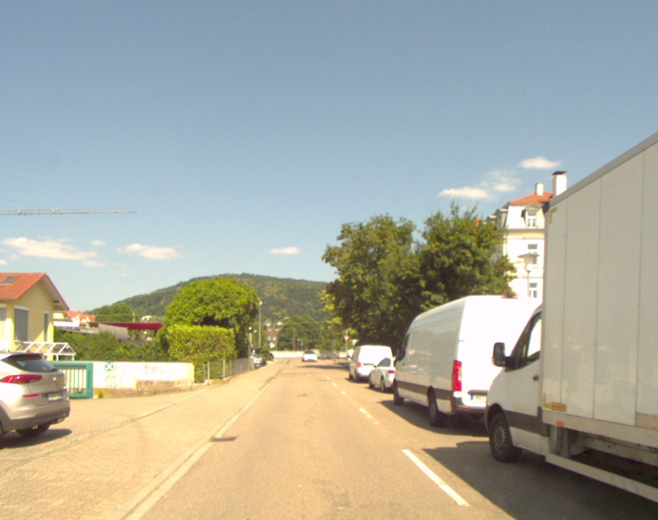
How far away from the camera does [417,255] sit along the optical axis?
26.9 meters

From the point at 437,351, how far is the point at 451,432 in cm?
185

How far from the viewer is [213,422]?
11595 mm

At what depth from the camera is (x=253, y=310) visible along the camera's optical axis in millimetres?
34509

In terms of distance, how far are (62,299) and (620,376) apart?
135ft

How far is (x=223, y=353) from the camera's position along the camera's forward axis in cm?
2479

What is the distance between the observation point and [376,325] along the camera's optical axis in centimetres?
4415

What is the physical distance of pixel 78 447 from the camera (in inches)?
319

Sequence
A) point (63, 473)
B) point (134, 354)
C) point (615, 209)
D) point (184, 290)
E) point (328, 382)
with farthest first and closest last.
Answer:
point (134, 354) > point (184, 290) > point (328, 382) > point (63, 473) > point (615, 209)

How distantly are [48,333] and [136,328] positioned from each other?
18.5 meters

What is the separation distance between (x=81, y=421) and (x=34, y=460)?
5.70m

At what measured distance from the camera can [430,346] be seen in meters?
11.3

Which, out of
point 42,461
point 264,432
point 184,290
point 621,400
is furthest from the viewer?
point 184,290

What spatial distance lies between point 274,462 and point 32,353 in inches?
1232

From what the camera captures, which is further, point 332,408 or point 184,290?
point 184,290

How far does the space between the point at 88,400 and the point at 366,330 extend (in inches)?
1176

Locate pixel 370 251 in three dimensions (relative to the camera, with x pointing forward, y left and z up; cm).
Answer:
(4468, -331, 54)

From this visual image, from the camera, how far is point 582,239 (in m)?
5.22

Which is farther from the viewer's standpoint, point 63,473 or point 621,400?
point 63,473

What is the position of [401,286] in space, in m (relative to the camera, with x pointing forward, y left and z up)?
(27.83, -3.79, -1.57)

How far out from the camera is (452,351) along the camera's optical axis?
9644 millimetres

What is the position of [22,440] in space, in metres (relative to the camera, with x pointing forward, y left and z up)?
(8.54, 5.66, -3.26)
